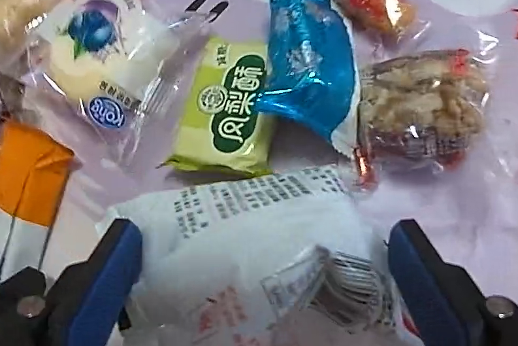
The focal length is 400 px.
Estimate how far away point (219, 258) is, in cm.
10.0
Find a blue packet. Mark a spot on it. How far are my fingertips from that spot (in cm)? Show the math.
Where the fingertips would meet: at (267, 228), depth ≈ 12.9 cm
Blue packet: at (311, 85), depth ≈ 14.2 cm
Forward = object depth − fingertip depth = 14.2 − 12.9 = 1.3 cm
Right of the fingertips ≈ 1.6 cm
Down from the fingertips ≈ -4.8 cm
Straight-line distance = √(forward² + right² + down²) = √(1.3² + 1.6² + (-4.8)²) = 5.2 cm
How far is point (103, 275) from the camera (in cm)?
8.3
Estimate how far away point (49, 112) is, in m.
0.20
